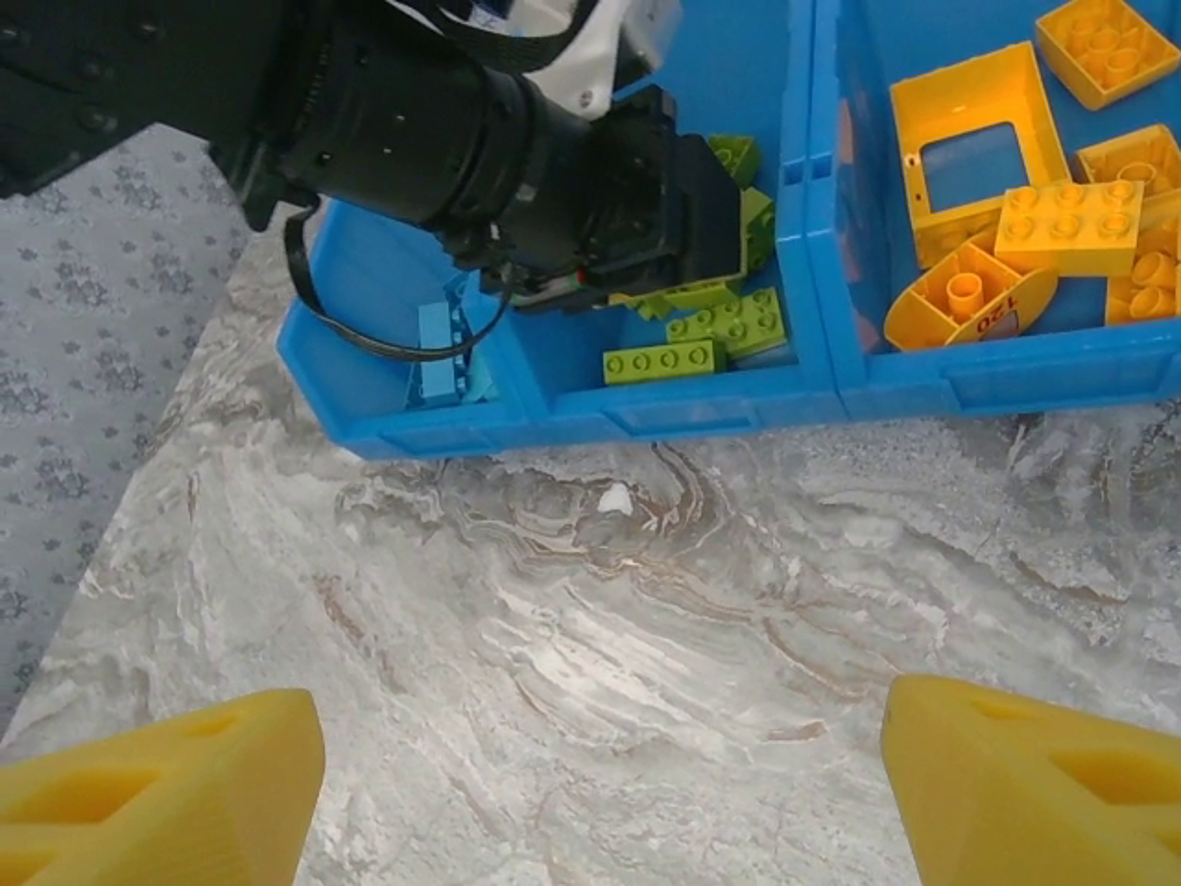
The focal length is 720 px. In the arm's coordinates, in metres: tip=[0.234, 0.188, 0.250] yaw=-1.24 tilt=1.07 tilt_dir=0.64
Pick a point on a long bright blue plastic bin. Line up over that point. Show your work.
Long bright blue plastic bin: pixel (1067, 364)
Where the gripper would land: (911, 814)
Gap right in the picture: about 0.095 m
Gap up in the picture: about 0.134 m
Picture right, in the arm's axes = (cos(yaw), sin(yaw)) = (cos(-1.24), sin(-1.24)) = (0.325, -0.946)
Picture up, in the arm's axes = (-sin(yaw), cos(yaw)) = (0.946, 0.325)
Move = gap right * picture right + gap up * picture up = 0.095 * (0.325, -0.946) + 0.134 * (0.946, 0.325) = (0.158, -0.046) m
New position = tip + move = (0.234, 0.188) + (0.158, -0.046) = (0.392, 0.142) m
Distance to move = sqrt(0.158^2 + (-0.046)^2) = 0.165 m
Already lined up (within 0.02 m)? 0.165 >= 0.02, so no
